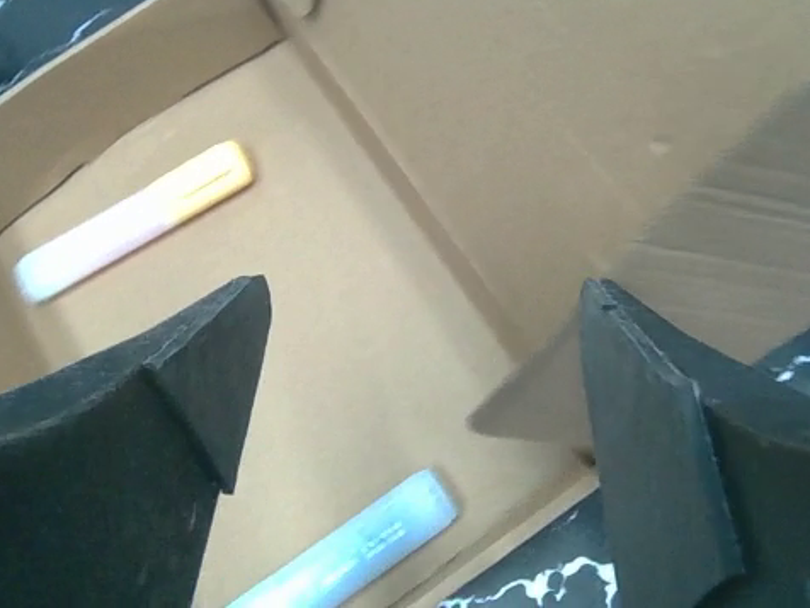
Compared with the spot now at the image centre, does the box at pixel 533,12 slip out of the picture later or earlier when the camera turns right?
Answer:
later
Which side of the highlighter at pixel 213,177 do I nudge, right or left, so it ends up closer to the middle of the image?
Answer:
left
